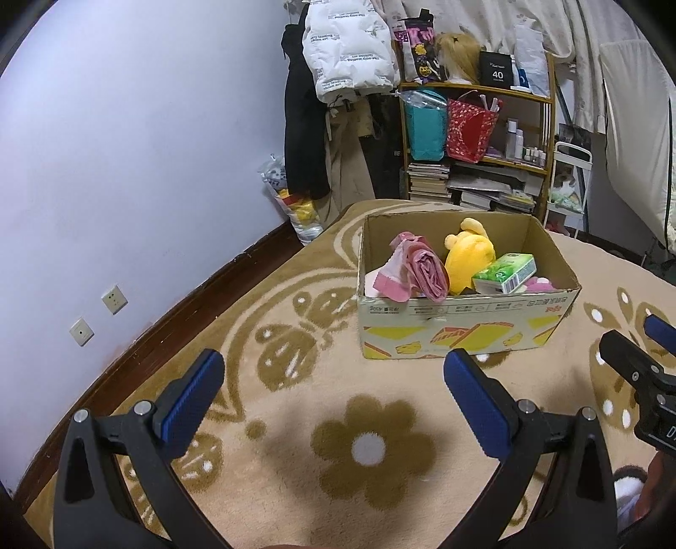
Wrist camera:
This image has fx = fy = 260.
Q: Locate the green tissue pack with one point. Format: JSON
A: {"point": [505, 273]}
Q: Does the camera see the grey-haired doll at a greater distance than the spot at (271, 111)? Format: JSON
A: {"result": null}
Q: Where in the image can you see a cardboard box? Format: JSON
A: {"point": [465, 325]}
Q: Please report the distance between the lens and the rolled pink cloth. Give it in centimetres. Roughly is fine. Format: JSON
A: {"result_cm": 19}
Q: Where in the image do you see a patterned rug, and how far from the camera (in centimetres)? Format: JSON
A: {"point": [296, 422], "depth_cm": 24}
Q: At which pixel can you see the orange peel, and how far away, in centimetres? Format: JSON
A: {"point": null, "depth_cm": null}
